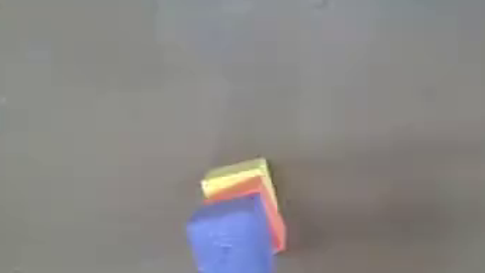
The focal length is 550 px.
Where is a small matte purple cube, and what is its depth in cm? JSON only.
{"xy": [228, 231], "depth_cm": 42.5}
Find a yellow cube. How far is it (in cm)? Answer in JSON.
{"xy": [222, 177], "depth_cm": 55.1}
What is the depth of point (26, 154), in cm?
61.2
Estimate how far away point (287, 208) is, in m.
0.61
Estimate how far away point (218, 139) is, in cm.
60.1
